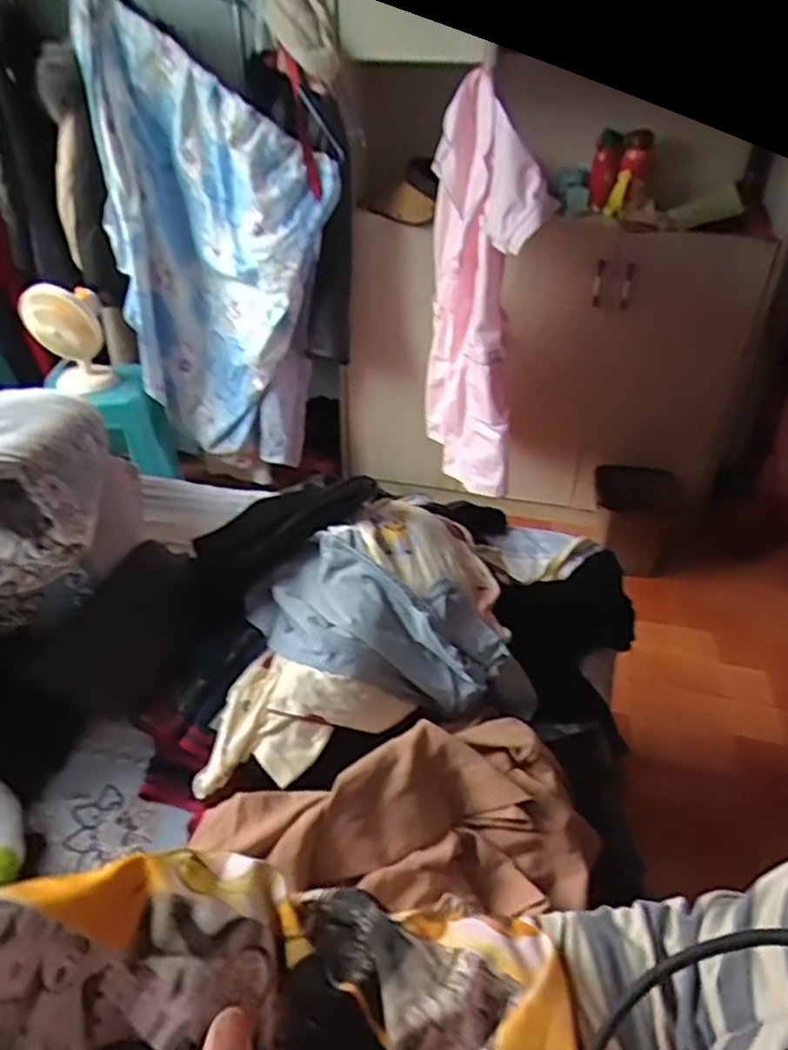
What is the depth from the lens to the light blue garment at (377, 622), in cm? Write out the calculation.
Edge pixels: (259, 584), (480, 705)
Real span parallel to the image plane ≈ 31.8 cm
Apparent span = √((480 − 259)² + (705 − 584)²) = 252 px
Focal length ≈ 690 px
Depth = focal length × real span / apparent span = 690 × 31.8 / 252 = 87.1 cm
